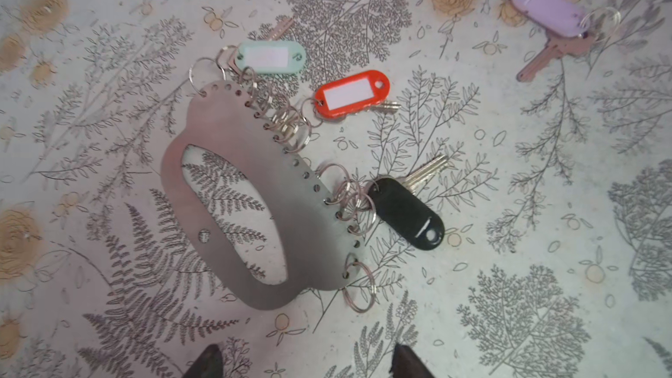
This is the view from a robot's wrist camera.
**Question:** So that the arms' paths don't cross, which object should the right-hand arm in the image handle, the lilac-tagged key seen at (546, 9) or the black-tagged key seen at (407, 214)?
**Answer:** the lilac-tagged key

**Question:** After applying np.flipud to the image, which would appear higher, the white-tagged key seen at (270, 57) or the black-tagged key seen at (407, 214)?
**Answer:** the black-tagged key

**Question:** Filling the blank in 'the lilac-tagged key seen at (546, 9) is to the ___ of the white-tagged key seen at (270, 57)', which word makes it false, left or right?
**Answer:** left

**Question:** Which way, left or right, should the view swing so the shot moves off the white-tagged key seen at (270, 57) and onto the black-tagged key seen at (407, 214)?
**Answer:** right

